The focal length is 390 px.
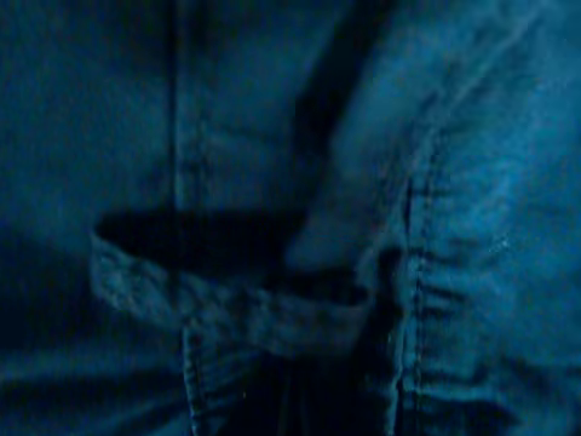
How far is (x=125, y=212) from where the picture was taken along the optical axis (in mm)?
96

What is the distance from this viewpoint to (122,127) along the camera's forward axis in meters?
0.091

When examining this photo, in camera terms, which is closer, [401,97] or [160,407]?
[401,97]

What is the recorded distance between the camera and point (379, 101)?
3.45 inches

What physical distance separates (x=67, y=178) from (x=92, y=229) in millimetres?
14

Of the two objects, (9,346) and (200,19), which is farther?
(9,346)

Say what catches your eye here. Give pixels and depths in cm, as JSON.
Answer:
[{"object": "navy shorts", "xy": [270, 218], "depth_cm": 9.5}]

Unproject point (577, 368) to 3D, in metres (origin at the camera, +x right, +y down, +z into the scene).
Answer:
(0.079, 0.041, 0.107)

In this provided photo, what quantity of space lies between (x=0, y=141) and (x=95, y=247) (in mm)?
33

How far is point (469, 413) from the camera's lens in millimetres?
105

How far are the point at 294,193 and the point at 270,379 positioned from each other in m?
0.042

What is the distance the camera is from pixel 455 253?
0.323 ft

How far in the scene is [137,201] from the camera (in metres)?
0.096

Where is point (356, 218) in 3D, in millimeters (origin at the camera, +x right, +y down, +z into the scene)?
(16, 0, 93)

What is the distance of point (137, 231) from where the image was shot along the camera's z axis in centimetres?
9.7

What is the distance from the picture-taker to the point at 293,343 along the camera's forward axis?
9.3 cm
